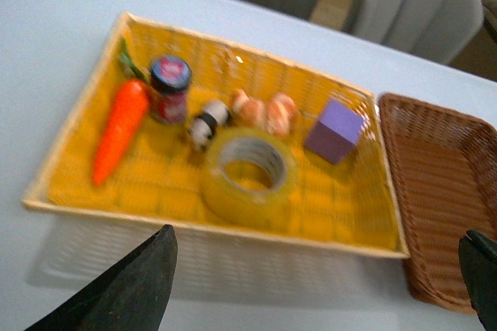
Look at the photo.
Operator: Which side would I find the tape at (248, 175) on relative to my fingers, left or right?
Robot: Left, as far as I can tell.
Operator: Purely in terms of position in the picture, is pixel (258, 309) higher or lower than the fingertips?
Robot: In the picture, pixel (258, 309) appears lower than the fingertips.
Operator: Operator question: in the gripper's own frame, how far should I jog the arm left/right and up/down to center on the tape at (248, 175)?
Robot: It's 51 mm left and 171 mm down in the gripper's frame.
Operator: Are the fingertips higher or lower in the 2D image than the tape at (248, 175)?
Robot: In the 2D image, the fingertips appear lower than the tape at (248, 175).
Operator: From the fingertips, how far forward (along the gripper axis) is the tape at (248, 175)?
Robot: The tape at (248, 175): 314 mm.
